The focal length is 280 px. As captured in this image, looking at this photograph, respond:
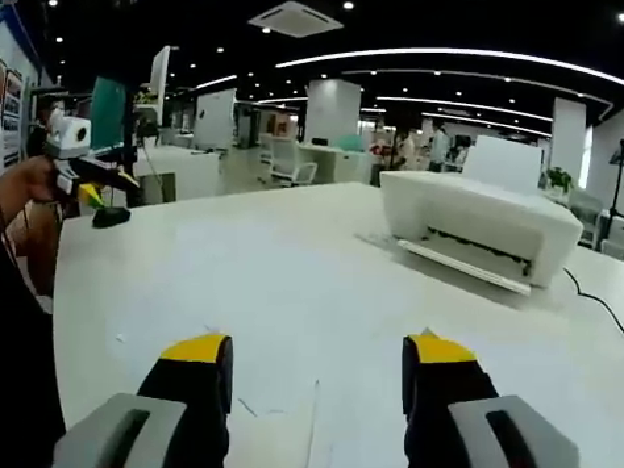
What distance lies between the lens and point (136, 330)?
246 millimetres

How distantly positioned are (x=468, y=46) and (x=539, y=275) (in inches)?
156.51

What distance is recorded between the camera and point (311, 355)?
25.9 cm

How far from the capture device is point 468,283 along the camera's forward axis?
0.413 meters

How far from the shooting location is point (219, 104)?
2466mm

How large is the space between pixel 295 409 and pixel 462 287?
0.338 m

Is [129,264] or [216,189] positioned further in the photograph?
[216,189]

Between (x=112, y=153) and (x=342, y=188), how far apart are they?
903mm

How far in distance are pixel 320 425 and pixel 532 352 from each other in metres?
0.270

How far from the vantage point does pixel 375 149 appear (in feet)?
13.545

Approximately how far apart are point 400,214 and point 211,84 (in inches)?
220.20

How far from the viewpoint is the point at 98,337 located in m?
0.216

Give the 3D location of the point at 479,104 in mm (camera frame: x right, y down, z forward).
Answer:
(3385, -2549, 4366)

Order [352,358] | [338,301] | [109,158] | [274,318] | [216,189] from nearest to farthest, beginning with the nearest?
[352,358]
[274,318]
[338,301]
[109,158]
[216,189]

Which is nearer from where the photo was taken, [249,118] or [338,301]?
[338,301]

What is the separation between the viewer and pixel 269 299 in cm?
34.8

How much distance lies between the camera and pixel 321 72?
15.691 feet

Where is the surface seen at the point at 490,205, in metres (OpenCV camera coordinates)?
(0.298, -0.042, 0.392)

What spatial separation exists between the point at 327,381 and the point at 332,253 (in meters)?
0.293

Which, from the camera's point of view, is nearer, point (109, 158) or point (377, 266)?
point (377, 266)

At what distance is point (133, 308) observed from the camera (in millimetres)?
279

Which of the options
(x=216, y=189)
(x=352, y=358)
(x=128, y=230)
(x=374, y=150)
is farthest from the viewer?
(x=374, y=150)

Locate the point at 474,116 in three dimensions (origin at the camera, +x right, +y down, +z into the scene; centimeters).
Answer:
(327.7, -231.5, 449.6)
